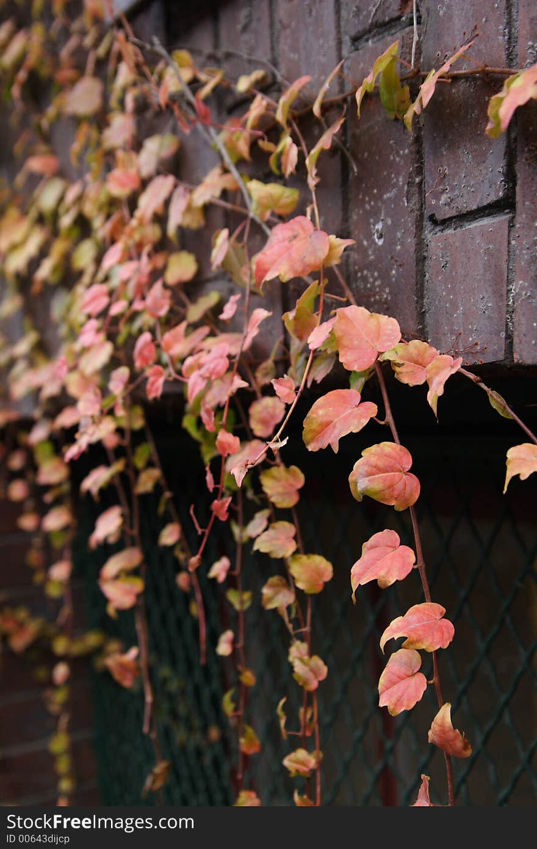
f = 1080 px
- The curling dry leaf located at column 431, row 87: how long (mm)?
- 58mm
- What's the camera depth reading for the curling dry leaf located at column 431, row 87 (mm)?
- 587mm
